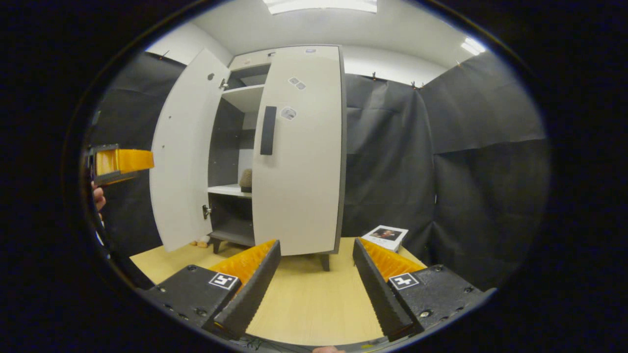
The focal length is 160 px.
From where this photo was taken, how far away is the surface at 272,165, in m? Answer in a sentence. The range from the camera to the surface at 272,165 is 0.437 metres.
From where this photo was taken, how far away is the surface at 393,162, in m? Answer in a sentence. The range from the camera to the surface at 393,162 is 0.971 metres.
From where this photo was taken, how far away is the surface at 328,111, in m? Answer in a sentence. The range from the camera to the surface at 328,111 is 0.453 metres.
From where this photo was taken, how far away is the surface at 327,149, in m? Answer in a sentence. The range from the camera to the surface at 327,149 is 0.460 metres.
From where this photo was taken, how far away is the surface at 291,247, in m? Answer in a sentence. The range from the camera to the surface at 291,247 is 0.443 metres.
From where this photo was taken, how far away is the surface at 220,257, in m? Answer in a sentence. The range from the camera to the surface at 220,257 is 0.477 metres.
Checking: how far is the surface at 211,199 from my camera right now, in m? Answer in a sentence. From the viewpoint of this photo, the surface at 211,199 is 0.524 metres away.
